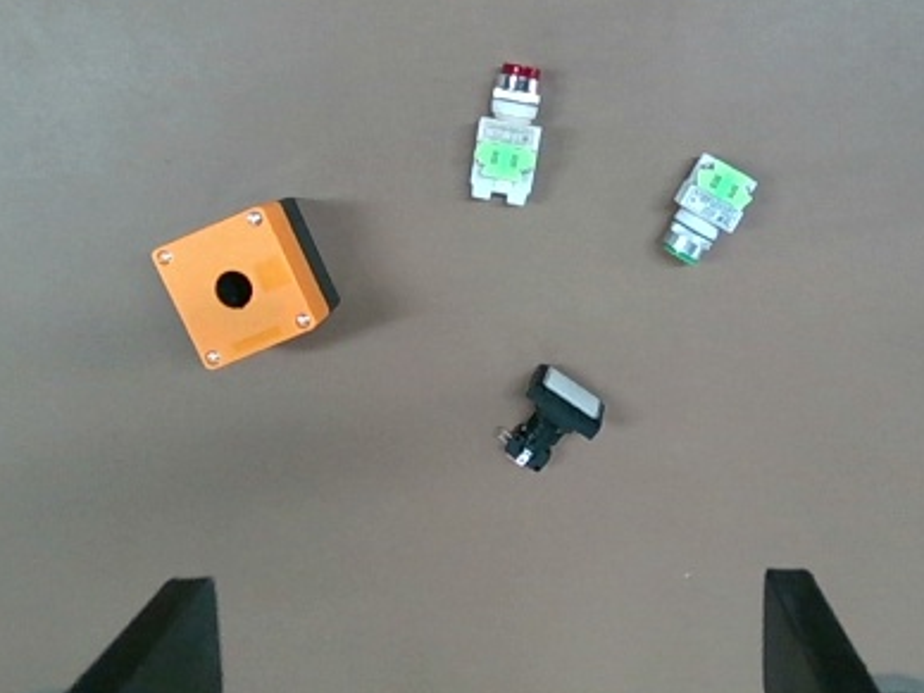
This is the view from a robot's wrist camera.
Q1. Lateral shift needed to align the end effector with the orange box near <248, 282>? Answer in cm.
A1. Just about 16.8 cm left.

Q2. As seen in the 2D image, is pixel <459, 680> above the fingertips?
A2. No.

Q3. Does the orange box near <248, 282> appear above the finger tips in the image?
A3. Yes.

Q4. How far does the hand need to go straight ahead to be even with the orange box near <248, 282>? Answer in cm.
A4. 37.3 cm along the approach axis.

